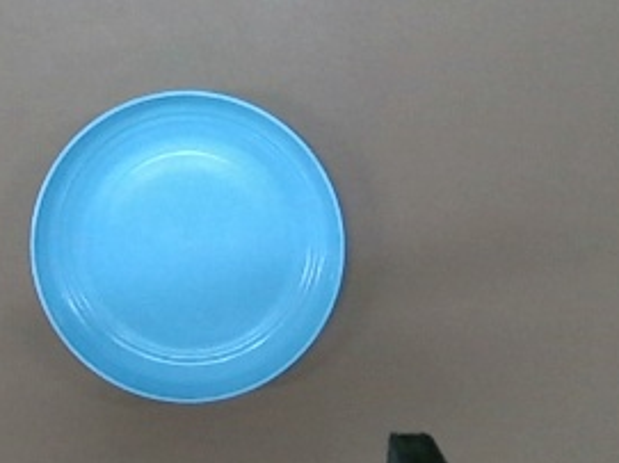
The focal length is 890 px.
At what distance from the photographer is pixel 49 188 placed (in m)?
0.542

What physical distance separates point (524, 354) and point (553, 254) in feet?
0.223

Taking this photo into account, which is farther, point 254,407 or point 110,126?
point 254,407

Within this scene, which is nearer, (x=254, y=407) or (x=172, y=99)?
(x=172, y=99)

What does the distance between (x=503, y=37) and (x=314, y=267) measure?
191 millimetres

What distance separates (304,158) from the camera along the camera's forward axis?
561mm

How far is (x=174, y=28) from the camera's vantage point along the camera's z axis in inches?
21.97

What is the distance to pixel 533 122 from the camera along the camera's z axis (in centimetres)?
58.8

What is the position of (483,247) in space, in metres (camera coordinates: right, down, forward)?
(0.110, 0.008, 0.598)

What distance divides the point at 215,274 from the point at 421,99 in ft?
0.571

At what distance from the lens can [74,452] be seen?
0.593 meters

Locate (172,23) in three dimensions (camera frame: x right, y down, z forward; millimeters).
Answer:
(-88, -134, 557)

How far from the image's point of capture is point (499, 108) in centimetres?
58.5

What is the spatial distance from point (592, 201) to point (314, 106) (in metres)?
0.189

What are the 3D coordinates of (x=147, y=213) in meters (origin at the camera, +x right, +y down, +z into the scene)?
(-0.105, -0.012, 0.567)

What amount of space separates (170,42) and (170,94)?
4.2cm

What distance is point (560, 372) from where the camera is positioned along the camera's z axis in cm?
61.4

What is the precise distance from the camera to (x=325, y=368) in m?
0.600

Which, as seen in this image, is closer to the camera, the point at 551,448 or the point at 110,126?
the point at 110,126

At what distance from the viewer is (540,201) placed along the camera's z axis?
59.6cm

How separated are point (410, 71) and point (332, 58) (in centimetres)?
5.1
